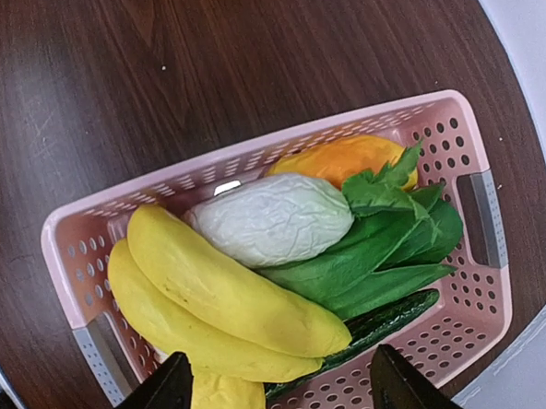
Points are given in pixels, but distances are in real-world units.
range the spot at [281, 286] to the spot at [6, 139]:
26.1 centimetres.
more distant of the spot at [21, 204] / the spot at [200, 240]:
The spot at [21, 204].
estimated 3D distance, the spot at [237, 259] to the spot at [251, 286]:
2.2 centimetres.
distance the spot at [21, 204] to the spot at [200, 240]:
18.2 centimetres.
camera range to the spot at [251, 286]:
15.4 centimetres.
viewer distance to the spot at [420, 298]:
23.2 centimetres.
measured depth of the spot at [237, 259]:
17.1 centimetres.
